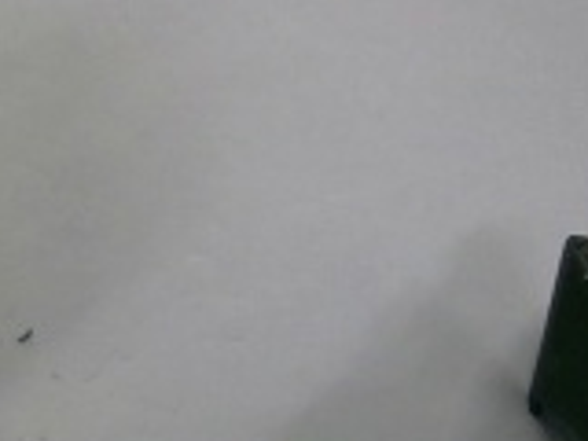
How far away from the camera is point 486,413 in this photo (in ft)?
0.341

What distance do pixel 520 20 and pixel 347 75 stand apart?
3.2 centimetres

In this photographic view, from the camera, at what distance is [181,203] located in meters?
0.110

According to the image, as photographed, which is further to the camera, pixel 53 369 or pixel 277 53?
pixel 277 53

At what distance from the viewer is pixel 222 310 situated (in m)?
0.104

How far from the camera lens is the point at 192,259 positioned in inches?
4.18

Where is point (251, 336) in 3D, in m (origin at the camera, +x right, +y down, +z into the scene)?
(-0.006, 0.015, 0.102)

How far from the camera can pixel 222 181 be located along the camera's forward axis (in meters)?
0.113

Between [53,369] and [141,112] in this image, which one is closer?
[53,369]

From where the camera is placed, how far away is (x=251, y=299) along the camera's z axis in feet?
0.345

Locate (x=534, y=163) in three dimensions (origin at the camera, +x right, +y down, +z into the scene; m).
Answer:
(0.034, -0.008, 0.125)

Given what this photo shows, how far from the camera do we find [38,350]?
96 mm

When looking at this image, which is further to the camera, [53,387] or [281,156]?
[281,156]

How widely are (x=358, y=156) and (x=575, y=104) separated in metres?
0.036

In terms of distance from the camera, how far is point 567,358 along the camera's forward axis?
0.296ft

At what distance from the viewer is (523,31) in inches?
5.45

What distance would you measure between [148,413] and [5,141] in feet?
0.146

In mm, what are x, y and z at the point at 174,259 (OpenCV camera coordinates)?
(-16, 5, 106)

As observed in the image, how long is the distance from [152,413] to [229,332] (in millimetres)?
15

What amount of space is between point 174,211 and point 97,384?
2.7 cm

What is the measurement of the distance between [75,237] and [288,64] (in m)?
0.044
